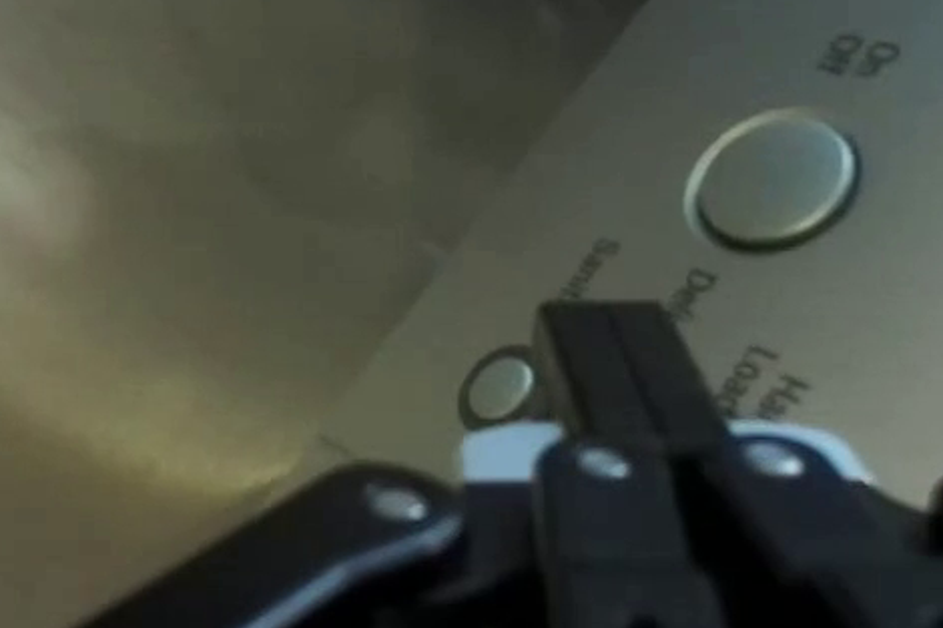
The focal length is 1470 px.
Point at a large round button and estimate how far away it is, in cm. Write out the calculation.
Location: (777, 175)
Edge pixels: (691, 179), (855, 179)
Apparent span = 855 - 691 = 164 px
True span ~ 2.2 cm
Depth = focal length * true span / apparent span = 1470 * 2.2 / 164 = 19.7 cm
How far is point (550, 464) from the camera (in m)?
0.129
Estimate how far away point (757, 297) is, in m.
0.182
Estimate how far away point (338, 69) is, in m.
0.327
